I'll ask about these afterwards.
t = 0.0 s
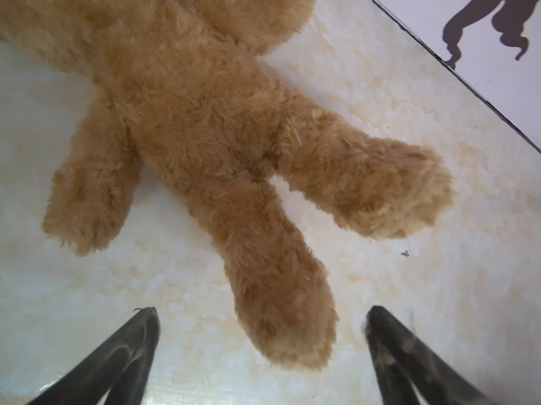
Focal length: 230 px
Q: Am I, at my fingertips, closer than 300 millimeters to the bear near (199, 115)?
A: Yes.
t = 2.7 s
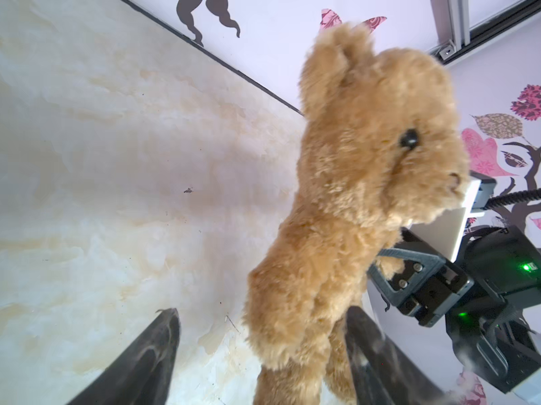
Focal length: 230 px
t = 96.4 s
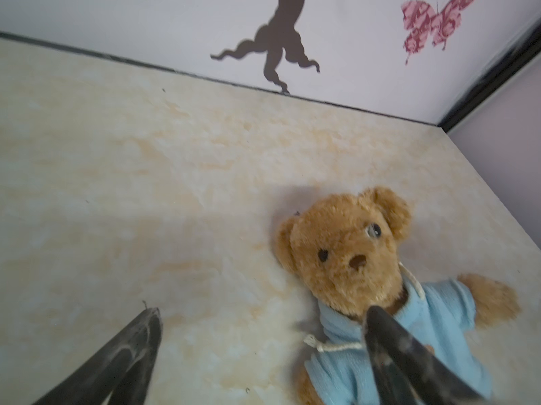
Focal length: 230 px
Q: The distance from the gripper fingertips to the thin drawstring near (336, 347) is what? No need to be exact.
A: ~169 millimeters.
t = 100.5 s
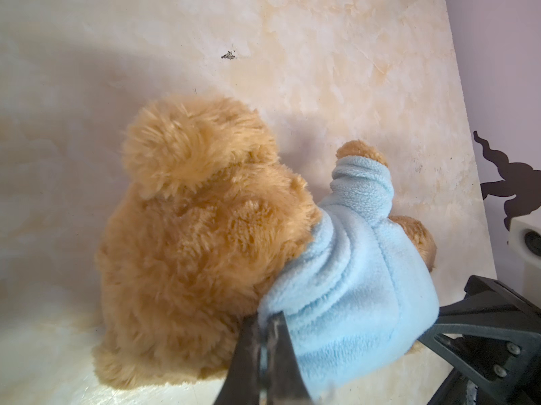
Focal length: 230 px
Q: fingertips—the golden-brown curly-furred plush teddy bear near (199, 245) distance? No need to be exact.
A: ~39 millimeters.
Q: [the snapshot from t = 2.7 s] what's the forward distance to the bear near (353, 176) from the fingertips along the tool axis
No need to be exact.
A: ~75 millimeters.
